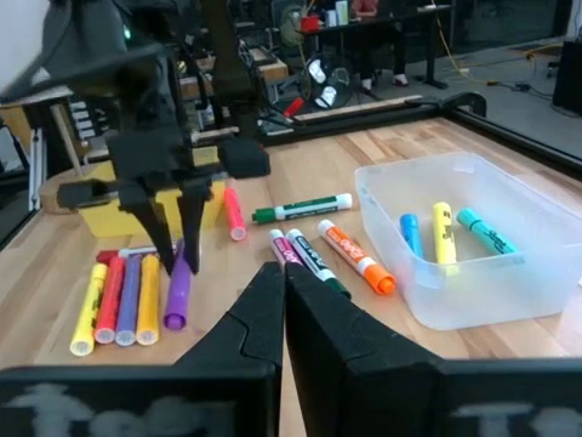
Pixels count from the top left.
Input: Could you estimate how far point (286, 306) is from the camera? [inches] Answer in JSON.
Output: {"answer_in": 3.5}
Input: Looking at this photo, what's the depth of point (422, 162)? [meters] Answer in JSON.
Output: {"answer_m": 0.430}
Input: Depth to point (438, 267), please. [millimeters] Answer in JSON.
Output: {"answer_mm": 268}
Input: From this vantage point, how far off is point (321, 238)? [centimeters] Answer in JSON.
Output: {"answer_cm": 43.9}
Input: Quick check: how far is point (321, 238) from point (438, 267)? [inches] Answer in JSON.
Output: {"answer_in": 7.2}
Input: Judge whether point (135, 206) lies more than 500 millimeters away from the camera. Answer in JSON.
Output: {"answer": false}
